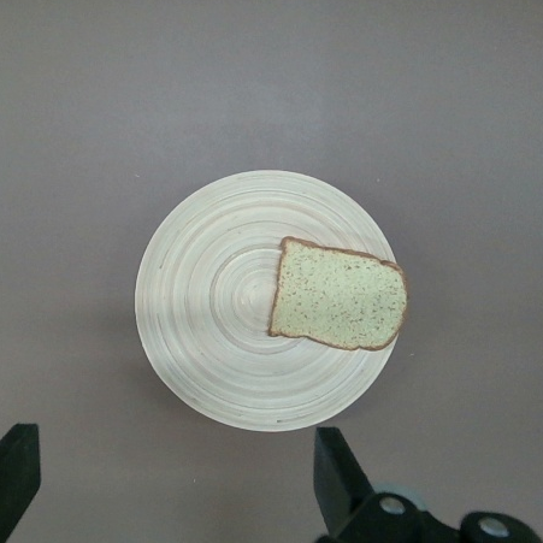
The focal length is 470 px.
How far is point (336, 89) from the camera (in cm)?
52.7
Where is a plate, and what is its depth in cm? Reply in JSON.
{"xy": [206, 284], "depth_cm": 54.8}
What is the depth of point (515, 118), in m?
0.521
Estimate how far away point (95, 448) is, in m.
0.589
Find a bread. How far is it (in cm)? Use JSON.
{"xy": [342, 299], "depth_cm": 51.0}
